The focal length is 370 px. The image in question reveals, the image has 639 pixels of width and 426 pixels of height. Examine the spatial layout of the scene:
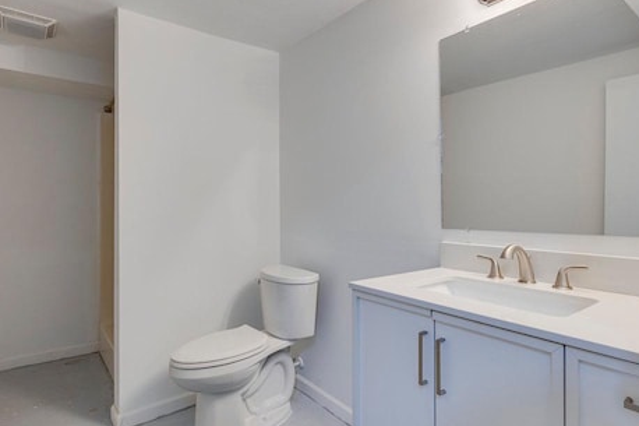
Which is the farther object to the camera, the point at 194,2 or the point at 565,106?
the point at 194,2

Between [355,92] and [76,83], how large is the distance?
200 centimetres

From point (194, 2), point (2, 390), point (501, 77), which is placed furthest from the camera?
point (2, 390)

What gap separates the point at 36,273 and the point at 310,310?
2256 mm

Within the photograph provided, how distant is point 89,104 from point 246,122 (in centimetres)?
156

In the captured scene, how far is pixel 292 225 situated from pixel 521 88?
60.2 inches

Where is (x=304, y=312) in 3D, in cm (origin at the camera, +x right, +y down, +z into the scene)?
(-8, 55, 208)

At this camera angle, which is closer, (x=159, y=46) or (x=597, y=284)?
(x=597, y=284)

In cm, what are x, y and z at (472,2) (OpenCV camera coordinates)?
(61, -84, 148)

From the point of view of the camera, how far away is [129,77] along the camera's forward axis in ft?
6.52

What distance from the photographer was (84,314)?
3.03 meters

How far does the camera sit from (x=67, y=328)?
2.97 m

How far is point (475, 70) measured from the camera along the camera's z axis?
4.90ft

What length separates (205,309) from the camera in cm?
228

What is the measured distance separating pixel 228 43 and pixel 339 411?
2275 millimetres

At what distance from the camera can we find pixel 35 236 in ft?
9.42

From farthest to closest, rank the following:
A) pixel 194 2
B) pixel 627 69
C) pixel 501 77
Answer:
pixel 194 2 → pixel 501 77 → pixel 627 69

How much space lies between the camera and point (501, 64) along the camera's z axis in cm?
143

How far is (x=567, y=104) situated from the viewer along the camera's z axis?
4.09ft

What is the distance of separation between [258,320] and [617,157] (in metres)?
2.08

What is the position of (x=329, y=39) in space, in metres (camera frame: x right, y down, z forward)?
(0.06, -1.00, 2.15)

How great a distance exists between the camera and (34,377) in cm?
258
